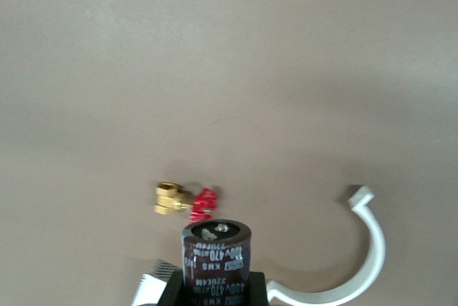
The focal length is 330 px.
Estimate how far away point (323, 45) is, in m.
0.355
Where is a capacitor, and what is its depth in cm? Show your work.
Pixel: (216, 245)
Edge pixels: (188, 296), (246, 296)
Apparent size = 246 - 188 = 58 px
True size ~ 2.4 cm
Depth = focal length * true size / apparent size = 330 * 2.4 / 58 = 13.7 cm
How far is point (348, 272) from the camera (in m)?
0.442
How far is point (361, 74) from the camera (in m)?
0.361
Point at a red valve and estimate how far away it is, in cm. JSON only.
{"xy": [205, 200], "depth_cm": 38.6}
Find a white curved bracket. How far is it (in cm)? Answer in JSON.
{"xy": [333, 297], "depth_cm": 43.6}
